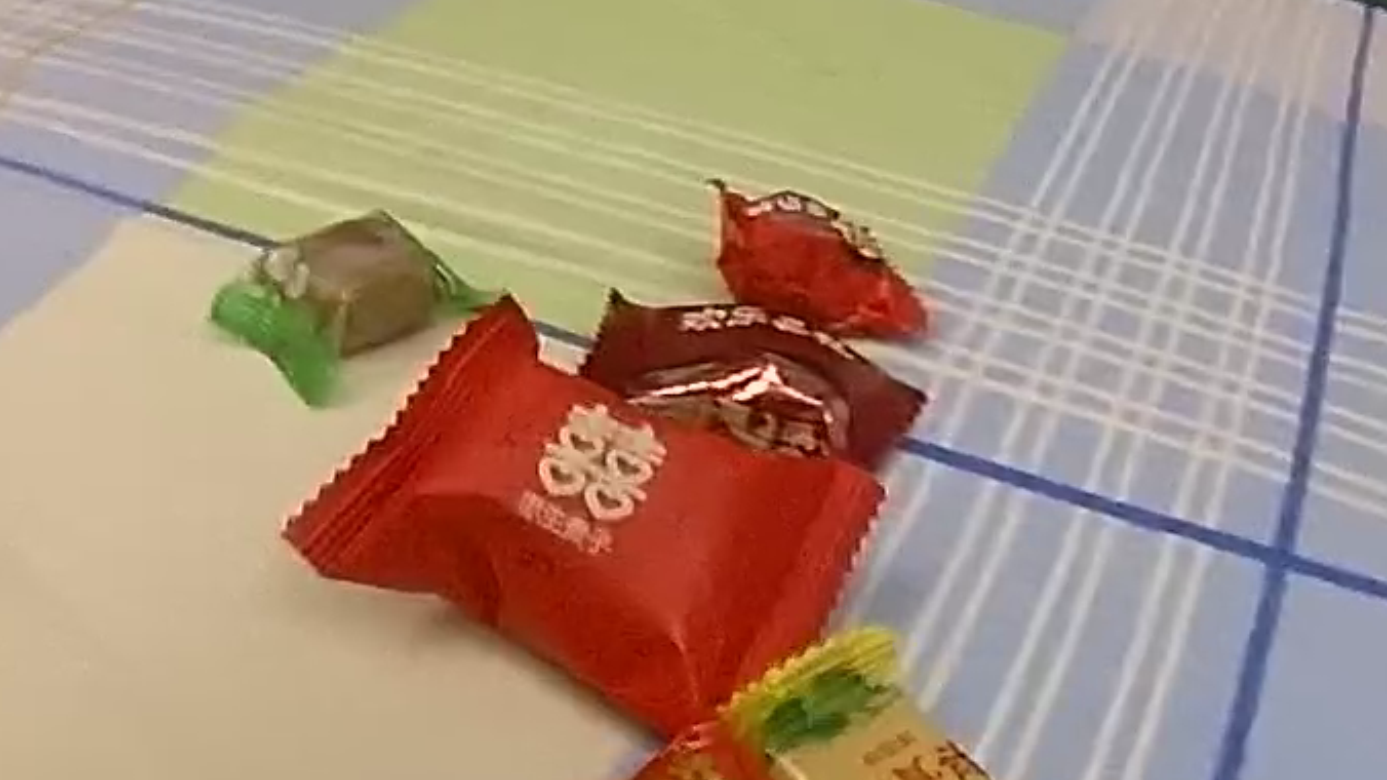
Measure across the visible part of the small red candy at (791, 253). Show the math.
Real size: about 3.6 cm
Endpoints: (721, 228), (920, 300)
Size in the image = sqrt((920 - 721)^2 + (300 - 228)^2) = 212 px
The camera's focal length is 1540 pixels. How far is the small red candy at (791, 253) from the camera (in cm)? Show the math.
Depth = focal length * real size / size in the image = 1540 * 3.6 / 212 = 26.2 cm
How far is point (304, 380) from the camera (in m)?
0.243
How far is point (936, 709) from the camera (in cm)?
20.5
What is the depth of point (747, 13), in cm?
36.0
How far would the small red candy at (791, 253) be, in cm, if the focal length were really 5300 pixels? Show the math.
Depth = focal length * real size / size in the image = 5300 * 3.6 / 212 = 90.0 cm
